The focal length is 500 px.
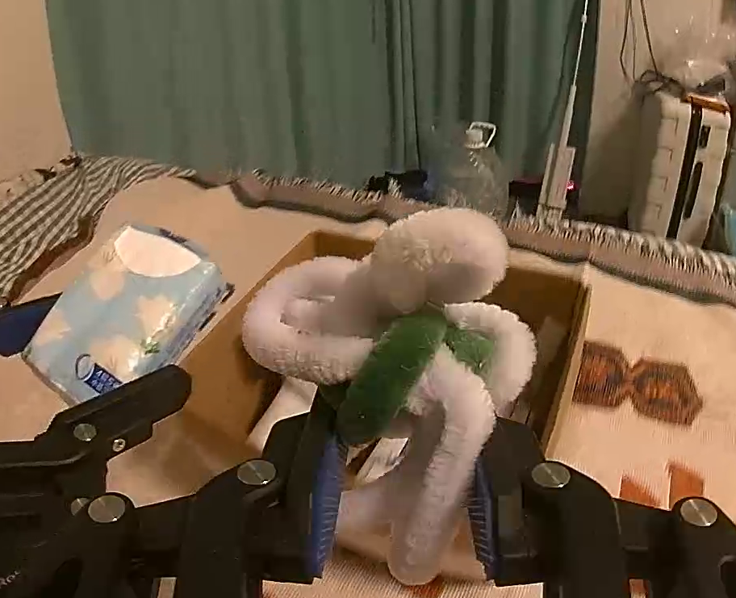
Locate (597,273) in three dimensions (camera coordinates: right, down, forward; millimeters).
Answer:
(237, -23, 478)

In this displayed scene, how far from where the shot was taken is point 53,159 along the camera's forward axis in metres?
0.788

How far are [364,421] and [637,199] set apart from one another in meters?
1.854

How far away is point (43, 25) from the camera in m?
0.667

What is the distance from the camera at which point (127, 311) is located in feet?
0.529

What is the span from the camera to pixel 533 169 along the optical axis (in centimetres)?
206.5

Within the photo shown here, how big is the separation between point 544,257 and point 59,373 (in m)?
0.463

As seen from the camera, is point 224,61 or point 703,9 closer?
point 224,61

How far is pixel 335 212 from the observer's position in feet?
1.973

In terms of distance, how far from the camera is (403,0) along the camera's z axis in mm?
1839

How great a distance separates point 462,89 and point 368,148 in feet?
1.642

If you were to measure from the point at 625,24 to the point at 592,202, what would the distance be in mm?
785

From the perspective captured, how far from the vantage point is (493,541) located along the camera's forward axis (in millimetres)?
73

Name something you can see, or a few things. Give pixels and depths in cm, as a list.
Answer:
- white-and-green chenille toy [403, 346]: 9.6 cm

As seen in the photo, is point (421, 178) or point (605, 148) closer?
point (605, 148)

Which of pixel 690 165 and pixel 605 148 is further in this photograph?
pixel 605 148

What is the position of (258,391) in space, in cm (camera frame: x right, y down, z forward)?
(-8.3, 7.0, 36.7)

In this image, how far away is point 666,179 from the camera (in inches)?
55.86
